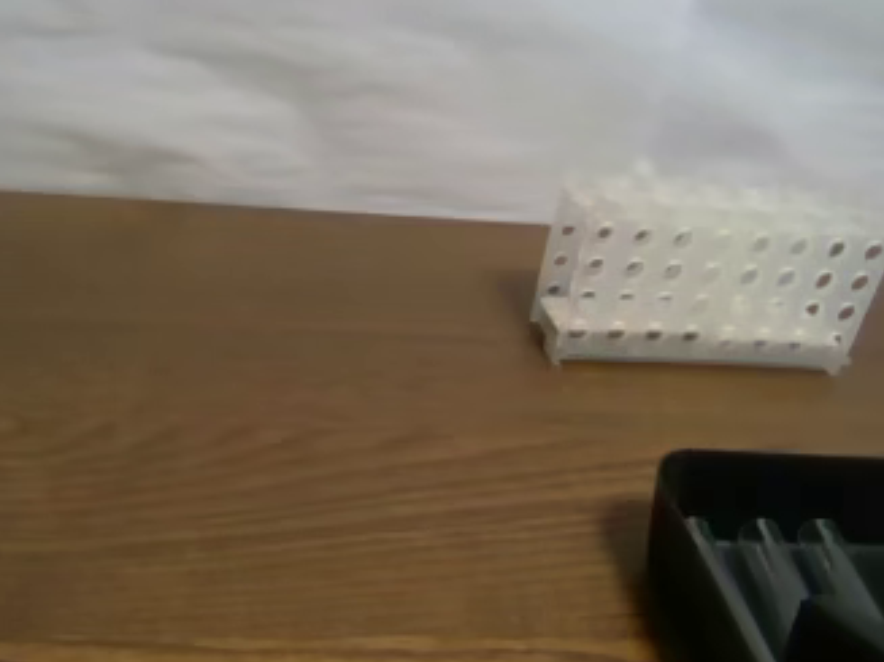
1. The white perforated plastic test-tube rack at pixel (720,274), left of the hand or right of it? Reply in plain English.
Relative to the gripper, the white perforated plastic test-tube rack at pixel (720,274) is on the right.
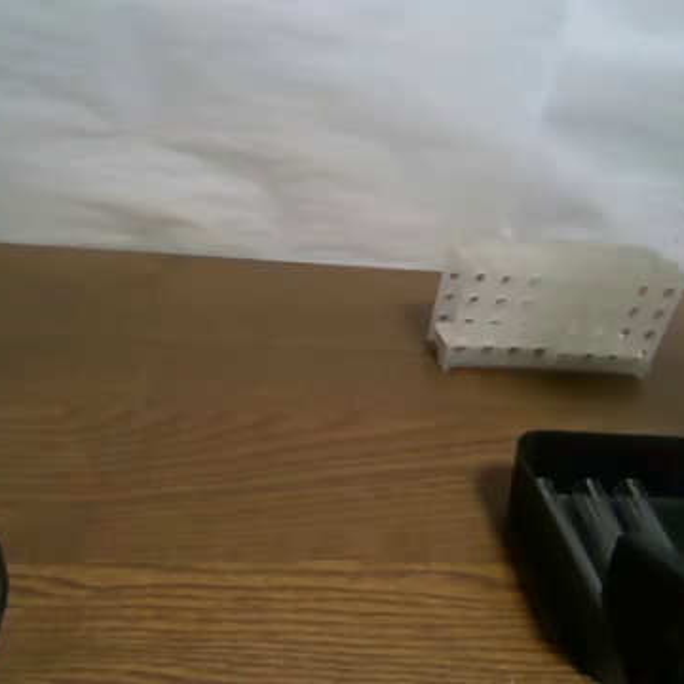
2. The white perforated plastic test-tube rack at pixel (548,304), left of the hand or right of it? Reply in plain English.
Relative to the gripper, the white perforated plastic test-tube rack at pixel (548,304) is on the right.
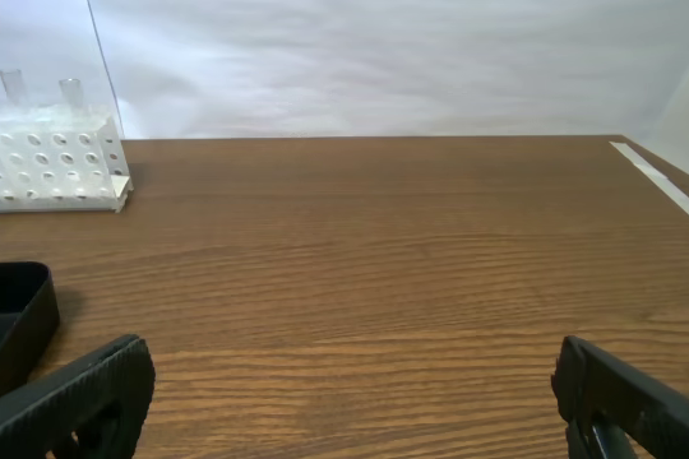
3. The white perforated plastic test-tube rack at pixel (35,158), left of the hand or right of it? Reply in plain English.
Relative to the gripper, the white perforated plastic test-tube rack at pixel (35,158) is on the left.
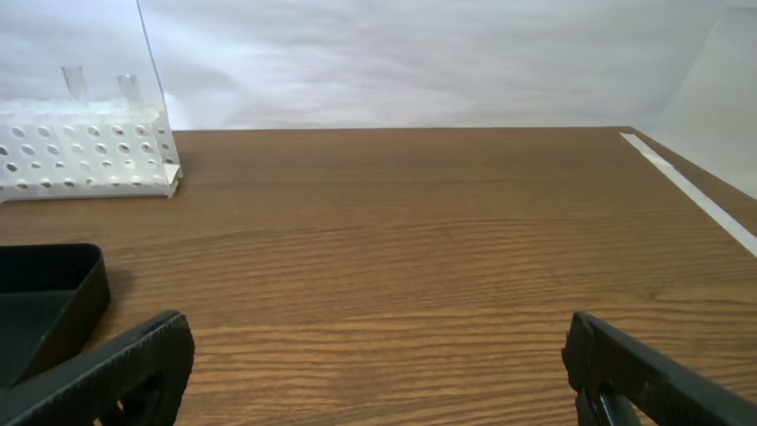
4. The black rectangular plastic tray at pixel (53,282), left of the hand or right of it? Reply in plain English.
Relative to the gripper, the black rectangular plastic tray at pixel (53,282) is on the left.
